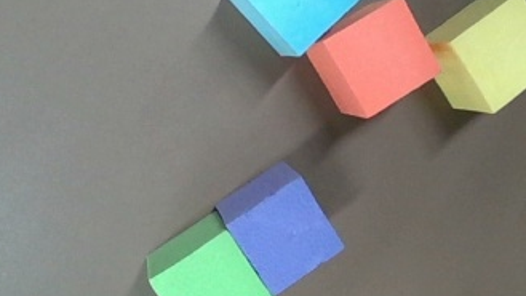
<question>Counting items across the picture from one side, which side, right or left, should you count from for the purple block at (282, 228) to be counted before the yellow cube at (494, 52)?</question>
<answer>left</answer>
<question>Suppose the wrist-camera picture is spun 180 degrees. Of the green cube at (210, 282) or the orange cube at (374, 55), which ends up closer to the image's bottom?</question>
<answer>the orange cube</answer>
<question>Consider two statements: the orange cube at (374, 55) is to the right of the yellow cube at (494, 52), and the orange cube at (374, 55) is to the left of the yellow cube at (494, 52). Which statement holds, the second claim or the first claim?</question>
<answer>the second claim</answer>
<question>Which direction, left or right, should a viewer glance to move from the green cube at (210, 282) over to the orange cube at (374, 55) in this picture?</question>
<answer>right</answer>
